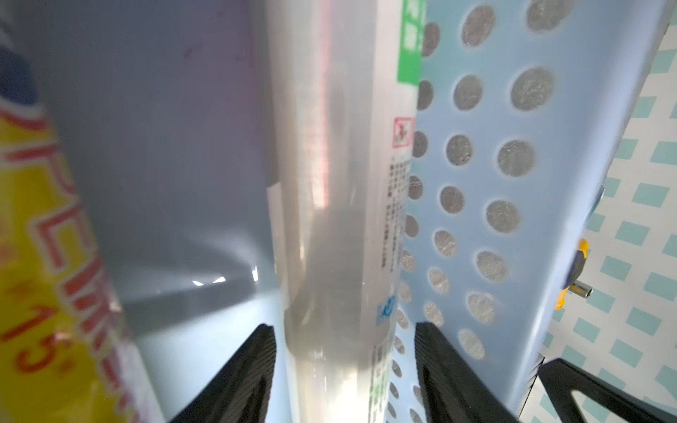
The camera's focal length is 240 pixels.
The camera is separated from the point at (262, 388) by 0.085 m.
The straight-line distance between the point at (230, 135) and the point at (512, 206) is 0.091 m.
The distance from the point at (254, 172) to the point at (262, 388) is 0.074 m.
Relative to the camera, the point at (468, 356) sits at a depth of 0.084 m.
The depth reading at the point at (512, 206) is 0.064 m.
